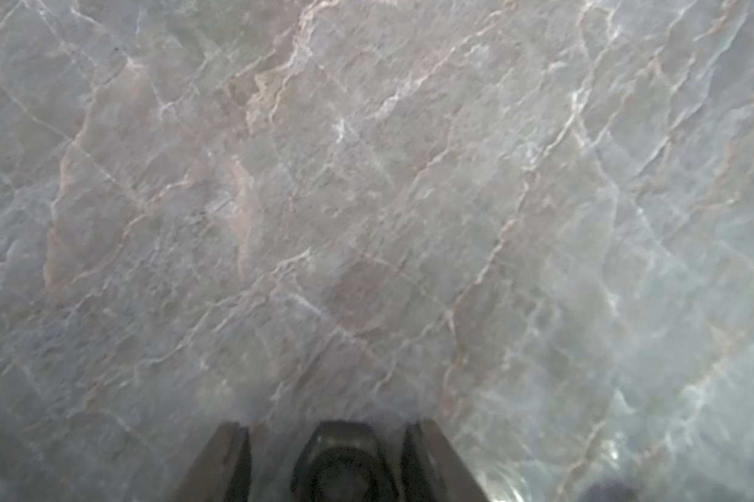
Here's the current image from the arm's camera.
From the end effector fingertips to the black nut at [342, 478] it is 1 cm.
